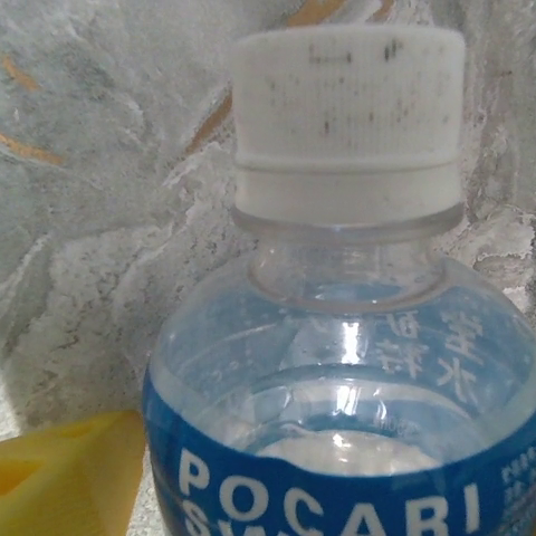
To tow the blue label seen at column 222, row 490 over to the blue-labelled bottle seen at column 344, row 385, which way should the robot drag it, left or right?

right

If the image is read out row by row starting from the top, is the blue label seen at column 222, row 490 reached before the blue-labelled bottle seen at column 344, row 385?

no

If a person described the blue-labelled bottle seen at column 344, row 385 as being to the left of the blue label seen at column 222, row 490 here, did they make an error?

yes

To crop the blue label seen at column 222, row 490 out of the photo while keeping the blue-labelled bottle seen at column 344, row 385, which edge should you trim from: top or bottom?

bottom

